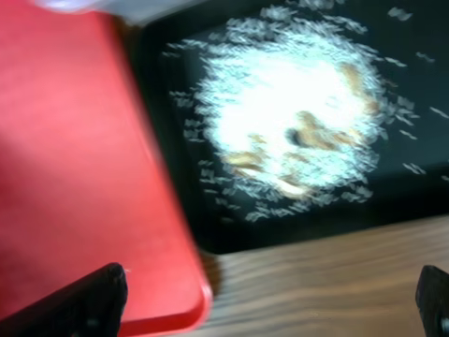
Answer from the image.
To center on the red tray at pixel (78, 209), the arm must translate left.
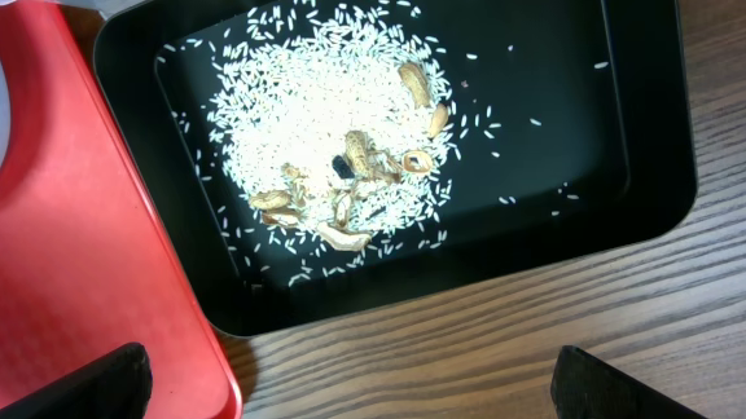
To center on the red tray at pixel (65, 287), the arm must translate left.
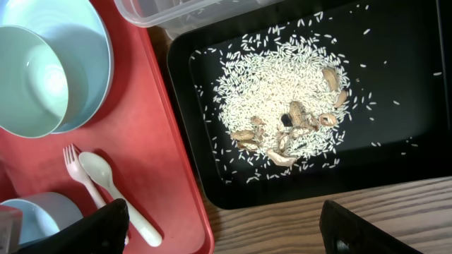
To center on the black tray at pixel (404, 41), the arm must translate right.
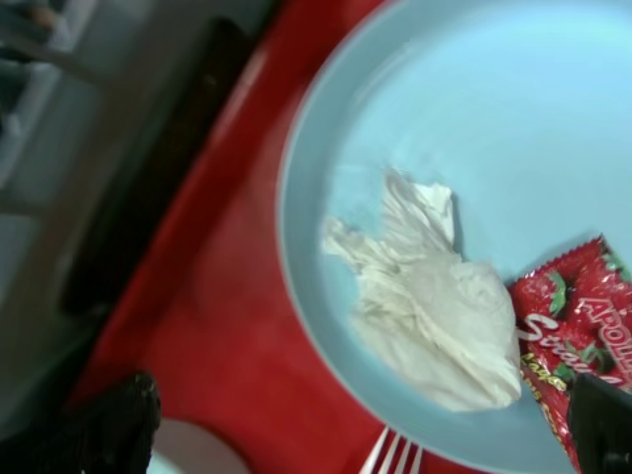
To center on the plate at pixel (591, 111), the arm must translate right.
